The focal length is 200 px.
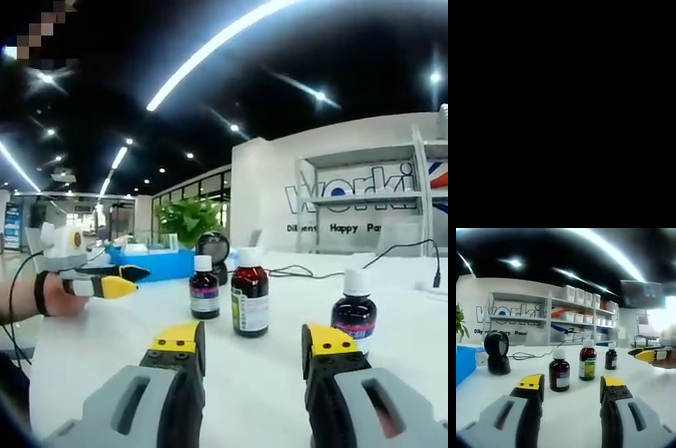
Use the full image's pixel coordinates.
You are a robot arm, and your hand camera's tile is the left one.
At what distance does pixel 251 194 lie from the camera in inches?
133.16

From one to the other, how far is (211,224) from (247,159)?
2871 millimetres

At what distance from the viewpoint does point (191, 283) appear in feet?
0.977

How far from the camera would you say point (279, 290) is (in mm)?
422

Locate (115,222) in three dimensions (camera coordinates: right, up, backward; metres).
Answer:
(-3.651, 0.074, -5.883)

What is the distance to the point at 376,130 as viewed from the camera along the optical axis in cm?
185.0

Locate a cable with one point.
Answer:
(437, 279)

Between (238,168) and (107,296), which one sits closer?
(107,296)

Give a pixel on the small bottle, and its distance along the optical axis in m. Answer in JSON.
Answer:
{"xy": [355, 314], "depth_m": 0.133}

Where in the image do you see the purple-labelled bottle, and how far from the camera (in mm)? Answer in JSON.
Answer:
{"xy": [204, 290], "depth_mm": 288}

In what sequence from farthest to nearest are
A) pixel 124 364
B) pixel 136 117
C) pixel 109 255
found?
pixel 136 117, pixel 109 255, pixel 124 364

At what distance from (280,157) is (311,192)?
923 mm

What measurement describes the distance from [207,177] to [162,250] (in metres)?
4.906

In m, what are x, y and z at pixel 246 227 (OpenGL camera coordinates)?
(0.384, -0.058, -3.458)

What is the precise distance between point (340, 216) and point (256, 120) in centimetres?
203.6

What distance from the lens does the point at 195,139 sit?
3707 millimetres

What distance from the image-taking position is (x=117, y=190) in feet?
20.682

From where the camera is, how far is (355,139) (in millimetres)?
2118

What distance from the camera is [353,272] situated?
14.5cm

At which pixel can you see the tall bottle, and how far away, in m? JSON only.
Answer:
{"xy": [251, 297], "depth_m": 0.221}

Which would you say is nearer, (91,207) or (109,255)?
(109,255)
